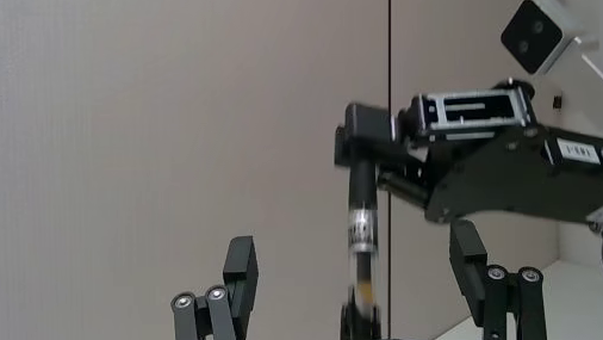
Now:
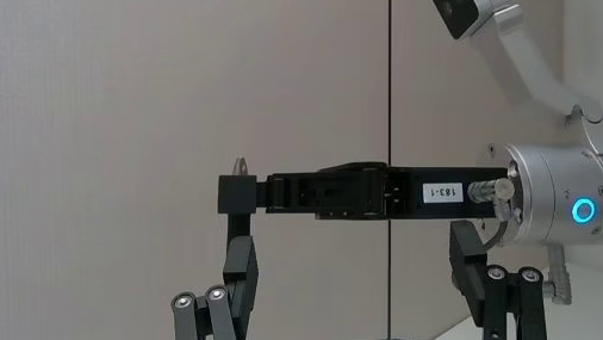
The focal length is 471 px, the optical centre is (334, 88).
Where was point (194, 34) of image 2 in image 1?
[194, 34]
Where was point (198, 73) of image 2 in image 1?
[198, 74]
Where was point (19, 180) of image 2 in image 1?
[19, 181]
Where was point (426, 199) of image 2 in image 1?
moved
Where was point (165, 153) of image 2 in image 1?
[165, 154]
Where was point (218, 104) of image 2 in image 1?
[218, 105]
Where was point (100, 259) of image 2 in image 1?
[100, 260]
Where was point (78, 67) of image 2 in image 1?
[78, 68]
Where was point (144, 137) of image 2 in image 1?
[144, 138]
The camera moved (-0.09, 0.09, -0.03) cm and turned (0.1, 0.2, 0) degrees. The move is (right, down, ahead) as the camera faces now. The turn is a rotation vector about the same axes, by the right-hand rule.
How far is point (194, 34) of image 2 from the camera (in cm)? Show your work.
In image 1: (194, 34)
Lens distortion: small
Without the rotation = (194, 34) rotated by (-0.1, -0.2, 0) degrees = (192, 35)
Shift in x = 192 - 194 = -2 px, too small to triangulate
Estimated depth ≈ 31.9 cm
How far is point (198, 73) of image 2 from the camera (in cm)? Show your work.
In image 1: (198, 74)
Lens distortion: small
Without the rotation = (198, 74) rotated by (-0.1, -0.2, 0) degrees = (196, 75)
Shift in x = 196 - 198 = -2 px, too small to triangulate
Estimated depth ≈ 32.1 cm
